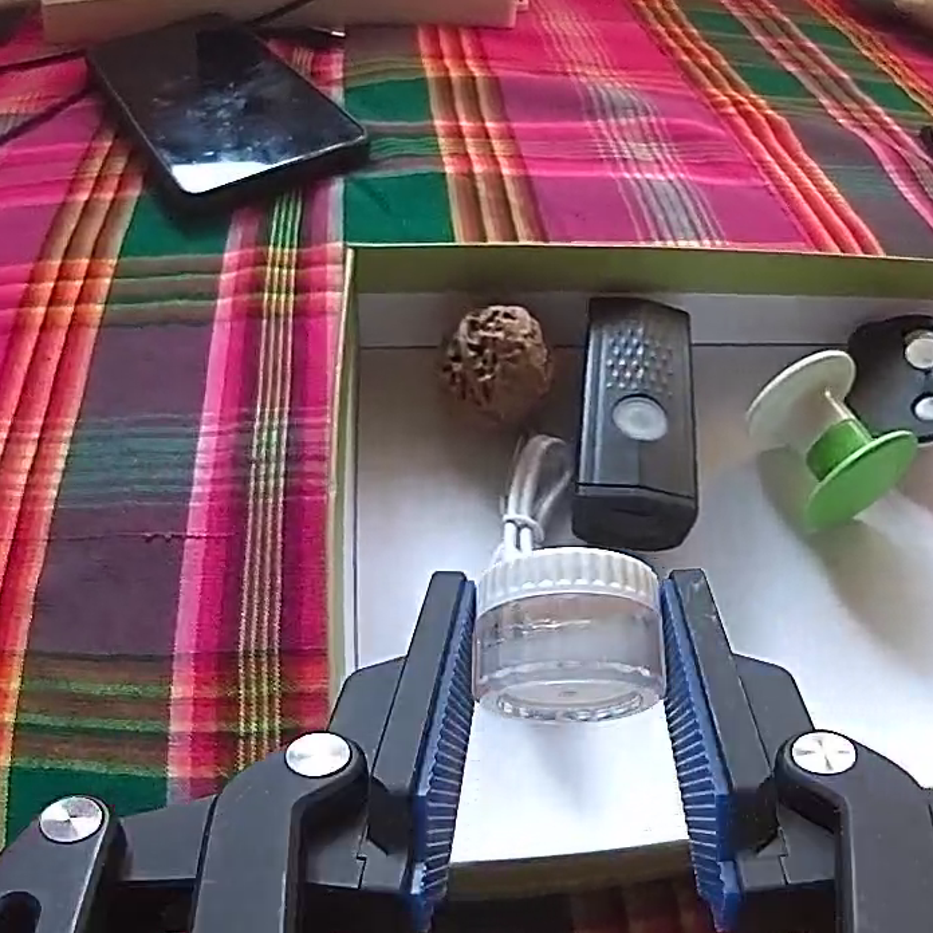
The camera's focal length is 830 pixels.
Query: Suppose you tipped the photo onto its side so its top edge faced right. Which of the black phone or the white USB plug would sit nearer the left edge?
Result: The white USB plug
Query: To crop the green-and-white spool out of the photo while keeping the black phone, which edge should you trim from: top or bottom?
Result: Bottom
Query: From the camera's viewpoint, should the brown walnut be moved right or left to close the sideways gap to the black phone?
Result: Left
Query: If the green-and-white spool started tipping sideways toward the black remote, which side of the green-and-white spool, right or left as the camera sees it, would need a brace?
Result: Left
Query: To approach the black phone, should a gripper at the image's centre head left or right in the picture?
Result: Left
Query: In image pixel coordinates, with x growing rightward, does the white USB plug have a smaller x value than the black oval fob?
Result: Yes
